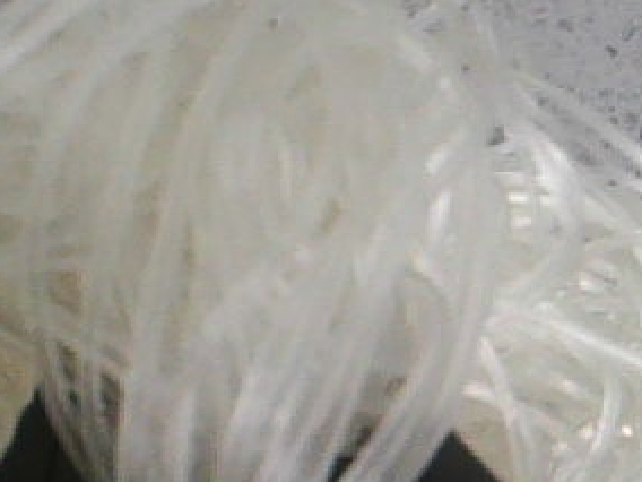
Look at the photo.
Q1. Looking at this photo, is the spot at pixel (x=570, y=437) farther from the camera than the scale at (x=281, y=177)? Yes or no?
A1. no scale in this image

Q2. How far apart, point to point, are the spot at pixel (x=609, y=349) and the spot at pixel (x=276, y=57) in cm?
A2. 8 centimetres

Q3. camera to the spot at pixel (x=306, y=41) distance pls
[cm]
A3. 11 centimetres

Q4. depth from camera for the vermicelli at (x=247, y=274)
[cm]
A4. 10 centimetres

